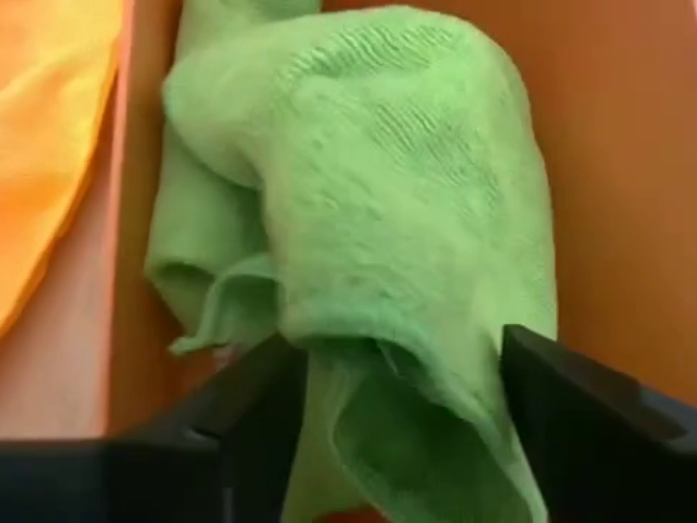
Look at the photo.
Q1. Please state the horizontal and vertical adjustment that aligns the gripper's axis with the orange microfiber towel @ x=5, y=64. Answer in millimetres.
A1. Left: 161 millimetres; up: 65 millimetres

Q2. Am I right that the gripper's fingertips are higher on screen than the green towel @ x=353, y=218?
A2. No

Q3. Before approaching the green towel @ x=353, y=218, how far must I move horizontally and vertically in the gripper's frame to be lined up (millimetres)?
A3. Left: 12 millimetres; up: 27 millimetres

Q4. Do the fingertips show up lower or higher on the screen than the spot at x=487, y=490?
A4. Higher

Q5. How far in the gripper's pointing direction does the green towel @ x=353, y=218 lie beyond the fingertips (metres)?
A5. 0.010 metres

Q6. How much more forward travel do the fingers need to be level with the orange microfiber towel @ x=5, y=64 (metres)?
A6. 0.117 metres

